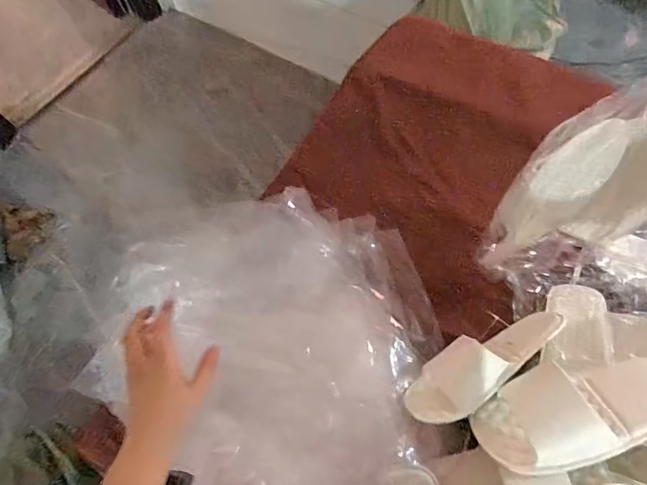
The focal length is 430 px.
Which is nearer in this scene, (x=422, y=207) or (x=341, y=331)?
(x=341, y=331)

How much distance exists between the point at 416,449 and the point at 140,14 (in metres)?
2.38

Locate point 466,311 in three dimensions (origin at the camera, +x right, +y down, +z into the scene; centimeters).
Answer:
(21.6, 10.2, 64.3)

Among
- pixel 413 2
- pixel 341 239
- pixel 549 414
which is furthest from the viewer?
pixel 413 2

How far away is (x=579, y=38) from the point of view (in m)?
2.16

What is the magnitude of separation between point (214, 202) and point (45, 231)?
2.128 feet

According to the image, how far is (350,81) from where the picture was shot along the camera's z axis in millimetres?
826

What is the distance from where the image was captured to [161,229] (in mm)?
2061

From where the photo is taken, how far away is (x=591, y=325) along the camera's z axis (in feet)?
1.99

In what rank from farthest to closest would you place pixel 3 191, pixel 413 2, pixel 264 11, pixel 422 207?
pixel 264 11 → pixel 3 191 → pixel 413 2 → pixel 422 207

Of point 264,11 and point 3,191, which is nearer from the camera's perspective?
point 3,191

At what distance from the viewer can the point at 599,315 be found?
60.9cm

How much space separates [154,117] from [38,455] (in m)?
1.27

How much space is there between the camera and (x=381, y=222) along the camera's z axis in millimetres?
661

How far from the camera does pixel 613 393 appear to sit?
1.720 ft

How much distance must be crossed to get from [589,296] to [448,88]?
46.2cm

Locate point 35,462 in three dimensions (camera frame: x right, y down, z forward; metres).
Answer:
(-0.704, 0.536, 1.155)

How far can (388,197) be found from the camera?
699 mm

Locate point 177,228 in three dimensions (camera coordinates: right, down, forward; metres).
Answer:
(-0.683, -0.072, 2.089)

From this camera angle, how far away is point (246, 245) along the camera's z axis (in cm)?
64.1

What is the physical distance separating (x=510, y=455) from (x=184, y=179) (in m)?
1.82

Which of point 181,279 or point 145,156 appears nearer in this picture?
point 181,279

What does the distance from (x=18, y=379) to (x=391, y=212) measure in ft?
4.55
